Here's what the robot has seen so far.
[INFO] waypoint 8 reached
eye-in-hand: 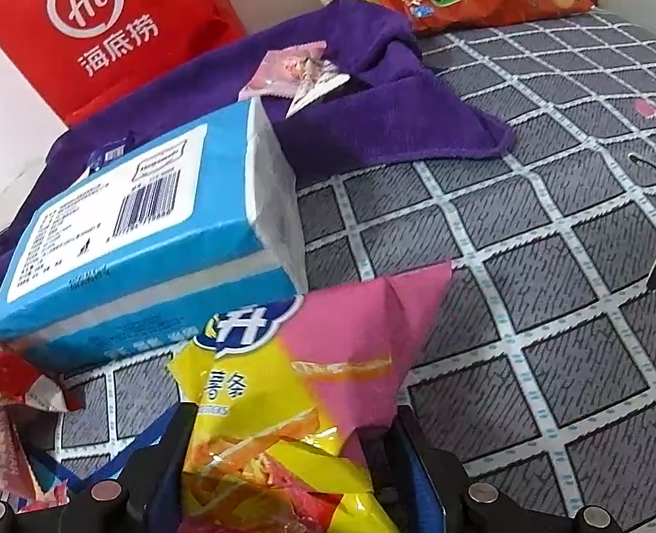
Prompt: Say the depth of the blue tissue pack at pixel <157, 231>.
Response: From the viewpoint of this photo, the blue tissue pack at pixel <157, 231> is 0.13m away.

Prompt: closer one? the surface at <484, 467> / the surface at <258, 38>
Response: Of the surface at <484, 467> and the surface at <258, 38>, the camera is closer to the surface at <484, 467>.

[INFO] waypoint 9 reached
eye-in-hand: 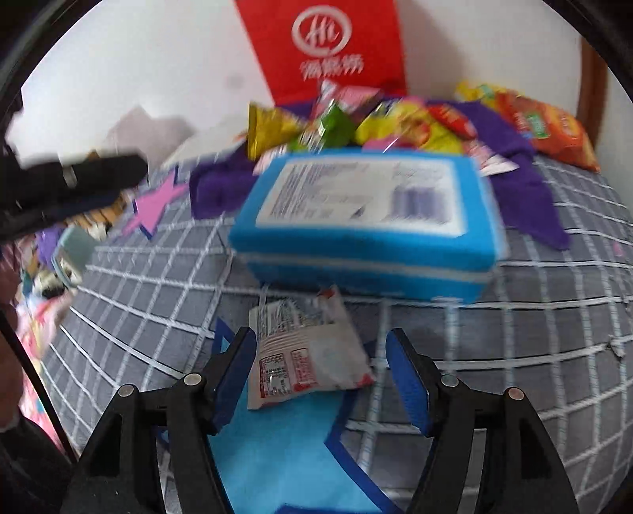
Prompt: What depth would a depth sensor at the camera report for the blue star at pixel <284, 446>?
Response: The distance from the camera to the blue star at pixel <284, 446> is 0.11m.

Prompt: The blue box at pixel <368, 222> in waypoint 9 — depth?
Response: The blue box at pixel <368, 222> in waypoint 9 appears at a camera distance of 0.12m.

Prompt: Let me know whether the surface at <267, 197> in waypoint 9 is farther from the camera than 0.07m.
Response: Yep

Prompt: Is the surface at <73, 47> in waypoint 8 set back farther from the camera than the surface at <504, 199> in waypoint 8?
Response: Yep

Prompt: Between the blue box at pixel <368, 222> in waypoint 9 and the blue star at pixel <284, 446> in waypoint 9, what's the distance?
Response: Going straight from the blue box at pixel <368, 222> in waypoint 9 to the blue star at pixel <284, 446> in waypoint 9 covers 0.13m.

